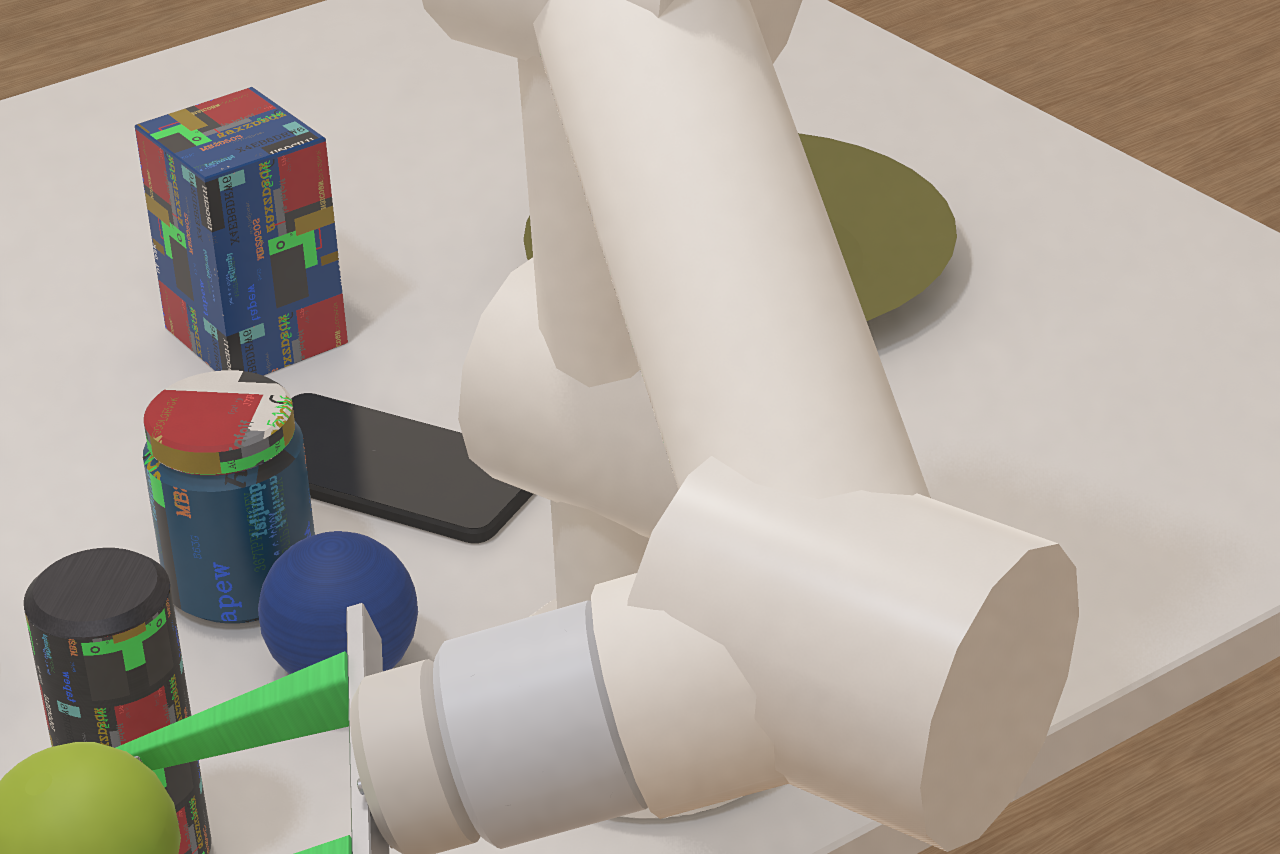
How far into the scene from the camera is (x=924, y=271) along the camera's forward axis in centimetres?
136.9

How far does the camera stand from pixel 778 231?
819 millimetres

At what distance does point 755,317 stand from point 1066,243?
2.153ft

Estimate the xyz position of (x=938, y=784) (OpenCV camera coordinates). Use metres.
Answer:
(0.084, 0.100, 0.748)

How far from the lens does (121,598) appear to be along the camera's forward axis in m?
0.966

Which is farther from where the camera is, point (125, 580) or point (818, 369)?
point (125, 580)

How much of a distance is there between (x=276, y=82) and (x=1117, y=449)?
0.614 metres

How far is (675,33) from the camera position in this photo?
85.0 cm

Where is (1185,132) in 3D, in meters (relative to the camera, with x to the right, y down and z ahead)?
(0.666, -0.360, 3.261)

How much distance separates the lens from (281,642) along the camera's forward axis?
1099mm

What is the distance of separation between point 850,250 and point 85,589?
569mm

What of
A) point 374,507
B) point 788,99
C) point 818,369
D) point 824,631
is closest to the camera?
point 824,631

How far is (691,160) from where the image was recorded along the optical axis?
82.9 cm

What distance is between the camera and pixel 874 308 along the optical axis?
1.341 meters

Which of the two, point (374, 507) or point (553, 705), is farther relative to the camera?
point (374, 507)

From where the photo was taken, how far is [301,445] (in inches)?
45.37

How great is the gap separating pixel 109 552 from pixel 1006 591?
38.5cm
